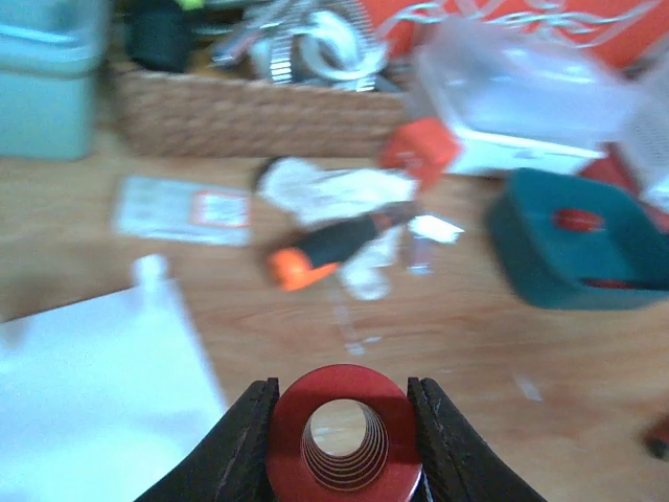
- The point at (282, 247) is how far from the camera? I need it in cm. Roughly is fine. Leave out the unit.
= 36
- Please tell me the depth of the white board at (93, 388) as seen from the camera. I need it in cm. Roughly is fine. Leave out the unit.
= 23
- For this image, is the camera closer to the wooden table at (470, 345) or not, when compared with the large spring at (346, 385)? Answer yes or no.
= no
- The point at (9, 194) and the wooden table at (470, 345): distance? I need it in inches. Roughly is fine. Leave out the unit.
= 15
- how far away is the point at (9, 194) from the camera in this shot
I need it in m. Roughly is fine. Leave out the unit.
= 0.29
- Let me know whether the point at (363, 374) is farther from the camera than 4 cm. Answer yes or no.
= yes
